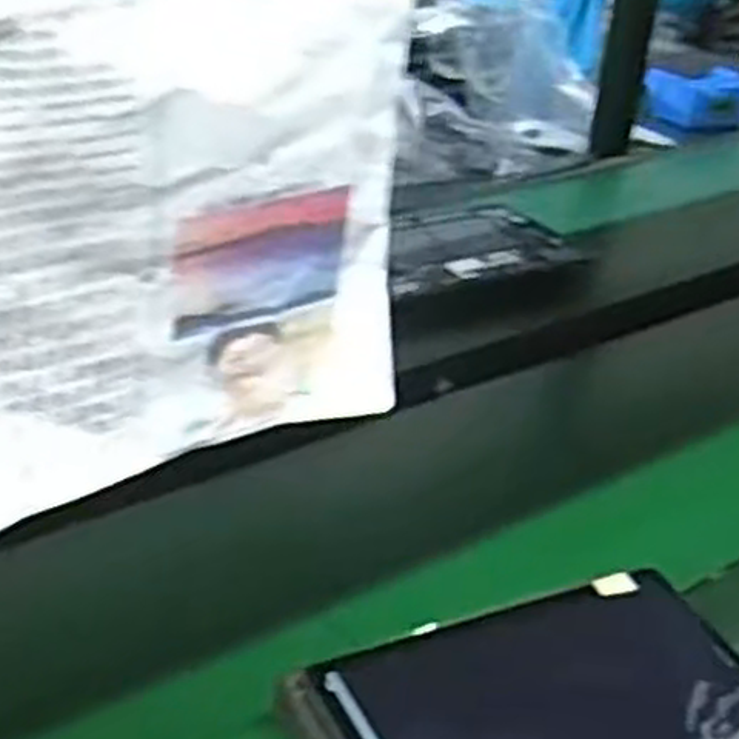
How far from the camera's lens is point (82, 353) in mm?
382

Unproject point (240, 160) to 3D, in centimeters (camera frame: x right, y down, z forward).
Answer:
(-4.2, -6.7, 37.8)

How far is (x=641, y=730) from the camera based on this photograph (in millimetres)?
631

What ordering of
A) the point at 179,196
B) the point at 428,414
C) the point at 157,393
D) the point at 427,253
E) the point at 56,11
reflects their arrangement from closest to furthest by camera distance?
the point at 56,11 → the point at 179,196 → the point at 157,393 → the point at 427,253 → the point at 428,414

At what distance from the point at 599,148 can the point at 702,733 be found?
1.188 meters

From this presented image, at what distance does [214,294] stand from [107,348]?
0.140 feet

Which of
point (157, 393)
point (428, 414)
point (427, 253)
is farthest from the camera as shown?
point (428, 414)

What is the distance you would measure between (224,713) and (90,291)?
1.175ft

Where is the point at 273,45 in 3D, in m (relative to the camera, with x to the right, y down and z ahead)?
(-0.030, -0.101, 0.366)

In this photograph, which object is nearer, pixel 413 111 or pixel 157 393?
pixel 157 393

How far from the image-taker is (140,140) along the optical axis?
0.352m

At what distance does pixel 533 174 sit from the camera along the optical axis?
68.99 inches

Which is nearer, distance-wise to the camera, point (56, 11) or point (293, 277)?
point (56, 11)

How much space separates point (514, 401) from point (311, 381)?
4.827ft

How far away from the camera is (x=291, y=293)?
42.4 centimetres

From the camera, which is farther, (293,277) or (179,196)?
(293,277)

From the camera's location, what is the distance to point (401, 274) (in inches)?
50.93

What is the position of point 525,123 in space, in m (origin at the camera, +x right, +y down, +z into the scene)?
(0.238, -0.369, 1.756)

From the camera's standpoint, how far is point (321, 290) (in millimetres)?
436

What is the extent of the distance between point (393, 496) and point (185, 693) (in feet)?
4.060

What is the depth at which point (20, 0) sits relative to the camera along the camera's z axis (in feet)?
1.020

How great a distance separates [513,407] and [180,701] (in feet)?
4.257

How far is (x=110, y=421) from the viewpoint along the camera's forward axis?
1.319 ft
